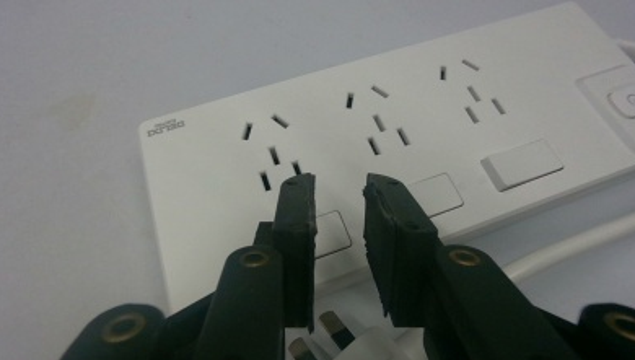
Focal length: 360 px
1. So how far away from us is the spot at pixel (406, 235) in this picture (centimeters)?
7 cm.
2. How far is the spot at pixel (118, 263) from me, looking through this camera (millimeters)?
142 mm.
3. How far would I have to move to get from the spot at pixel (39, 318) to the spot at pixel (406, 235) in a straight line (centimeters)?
14 cm.
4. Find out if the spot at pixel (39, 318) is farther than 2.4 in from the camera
Yes.
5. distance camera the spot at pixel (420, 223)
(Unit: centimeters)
7 cm.
